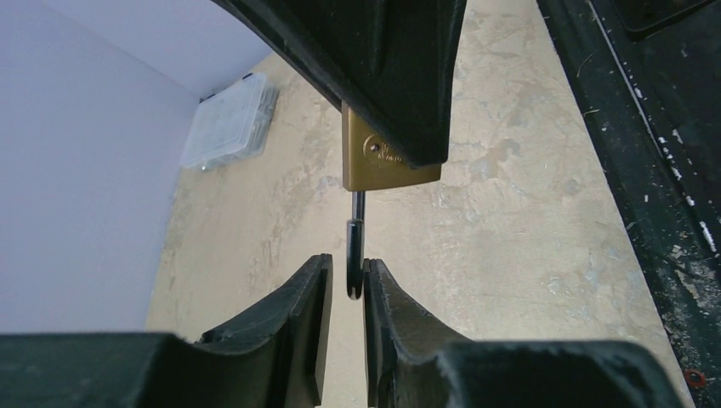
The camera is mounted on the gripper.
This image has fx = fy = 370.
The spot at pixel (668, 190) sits 24 cm from the camera.
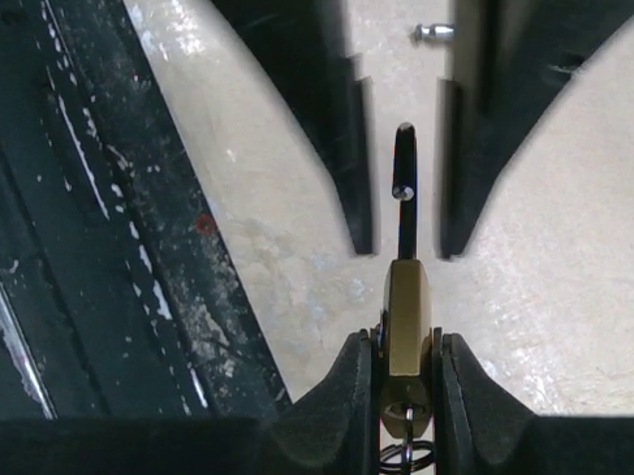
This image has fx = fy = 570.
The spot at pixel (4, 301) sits 28 cm from the camera.
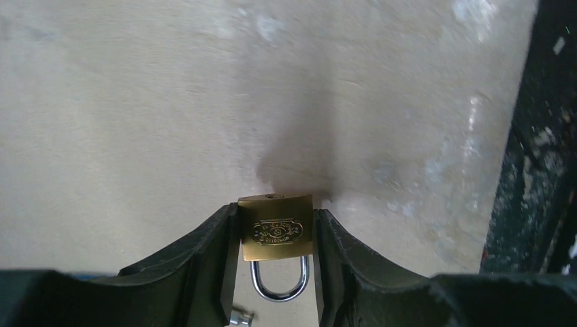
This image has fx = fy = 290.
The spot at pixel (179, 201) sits 19 cm from the camera.
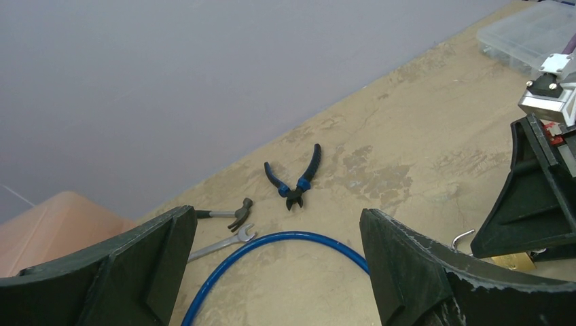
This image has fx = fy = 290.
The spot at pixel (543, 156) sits 22 cm from the camera.
